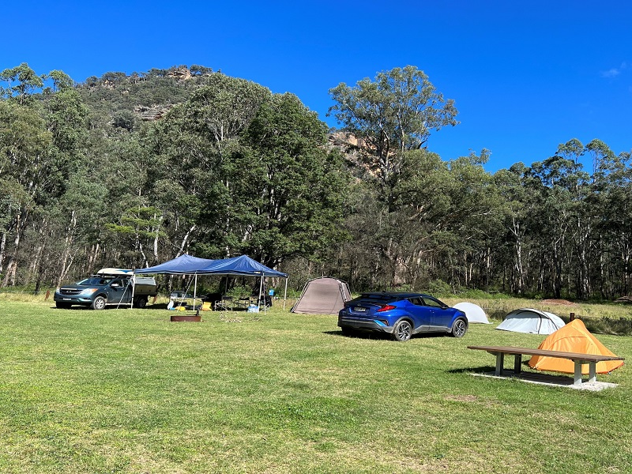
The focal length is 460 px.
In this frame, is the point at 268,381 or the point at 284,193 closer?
the point at 268,381

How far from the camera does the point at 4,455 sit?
3.80 m

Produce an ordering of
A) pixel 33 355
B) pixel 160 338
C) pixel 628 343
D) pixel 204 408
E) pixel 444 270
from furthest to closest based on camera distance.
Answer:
pixel 444 270 > pixel 628 343 > pixel 160 338 > pixel 33 355 > pixel 204 408

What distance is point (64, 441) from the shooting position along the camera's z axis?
4181 mm

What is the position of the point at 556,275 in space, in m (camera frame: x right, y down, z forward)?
(29.04, 4.61, 54.31)

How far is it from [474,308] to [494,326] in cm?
169

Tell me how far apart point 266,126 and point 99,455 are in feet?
95.9

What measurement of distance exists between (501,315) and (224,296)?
14529mm

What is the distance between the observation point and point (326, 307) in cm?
2228

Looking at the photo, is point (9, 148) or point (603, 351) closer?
point (603, 351)

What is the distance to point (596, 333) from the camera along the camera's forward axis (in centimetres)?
1827

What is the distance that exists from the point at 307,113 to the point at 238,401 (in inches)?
1174

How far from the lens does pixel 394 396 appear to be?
619cm

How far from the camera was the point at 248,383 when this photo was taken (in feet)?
22.0

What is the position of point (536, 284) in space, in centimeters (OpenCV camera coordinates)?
(3314, 716, 6762)

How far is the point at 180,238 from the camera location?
4163 cm

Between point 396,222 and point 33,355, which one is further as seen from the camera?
point 396,222

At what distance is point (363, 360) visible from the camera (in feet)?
29.7

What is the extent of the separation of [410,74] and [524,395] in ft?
136

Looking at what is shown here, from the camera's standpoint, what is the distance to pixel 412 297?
13.5 m

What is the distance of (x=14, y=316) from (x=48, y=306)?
6.41 meters

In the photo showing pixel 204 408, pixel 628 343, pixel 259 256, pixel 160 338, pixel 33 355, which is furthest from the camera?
pixel 259 256

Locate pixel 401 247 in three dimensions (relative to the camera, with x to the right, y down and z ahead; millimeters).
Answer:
(7541, 930, 40015)
